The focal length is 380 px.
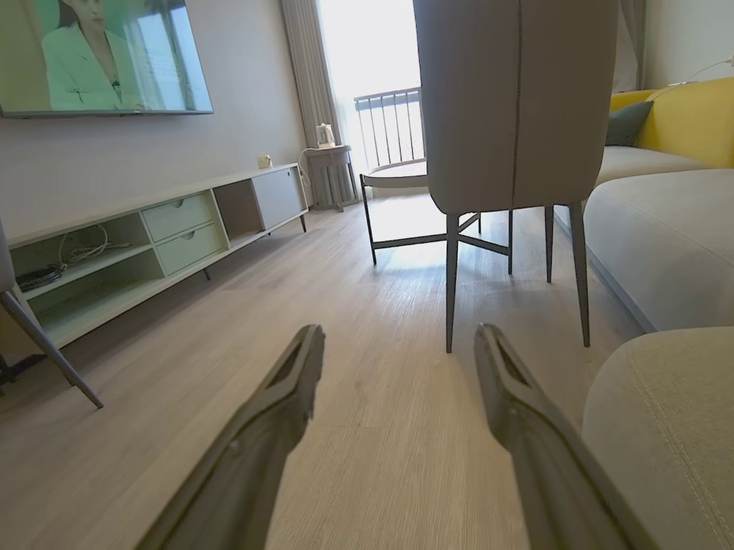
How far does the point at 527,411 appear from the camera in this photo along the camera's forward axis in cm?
7.6

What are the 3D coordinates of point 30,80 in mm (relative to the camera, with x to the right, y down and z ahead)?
(-1460, -845, 1686)

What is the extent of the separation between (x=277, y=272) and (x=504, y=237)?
4.176 feet

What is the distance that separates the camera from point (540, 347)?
1.059 metres

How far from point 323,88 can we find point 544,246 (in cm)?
308.9

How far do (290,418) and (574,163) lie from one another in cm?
97.6

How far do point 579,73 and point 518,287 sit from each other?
33.21 inches

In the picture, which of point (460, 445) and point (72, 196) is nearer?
point (460, 445)

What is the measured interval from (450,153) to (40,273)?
155.5cm

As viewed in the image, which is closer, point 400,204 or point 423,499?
point 423,499

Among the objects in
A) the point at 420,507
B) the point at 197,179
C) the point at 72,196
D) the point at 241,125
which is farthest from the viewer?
the point at 241,125

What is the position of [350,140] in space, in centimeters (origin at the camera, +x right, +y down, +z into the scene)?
(-17.6, -147.8, 419.4)

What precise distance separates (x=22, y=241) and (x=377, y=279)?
132.2cm

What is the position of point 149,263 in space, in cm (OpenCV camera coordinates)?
(-96.4, -5.1, 174.8)

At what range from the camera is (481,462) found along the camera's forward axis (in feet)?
2.429

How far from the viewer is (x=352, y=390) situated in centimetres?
104.5

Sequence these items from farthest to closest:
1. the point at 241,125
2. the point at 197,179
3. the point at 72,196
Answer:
the point at 241,125 → the point at 197,179 → the point at 72,196

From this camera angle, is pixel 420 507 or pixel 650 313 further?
pixel 650 313

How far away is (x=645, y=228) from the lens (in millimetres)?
959

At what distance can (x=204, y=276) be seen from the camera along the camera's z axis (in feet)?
7.949

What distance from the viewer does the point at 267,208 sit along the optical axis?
2556mm

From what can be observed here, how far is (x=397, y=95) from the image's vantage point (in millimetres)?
4060

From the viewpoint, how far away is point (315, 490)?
765 millimetres
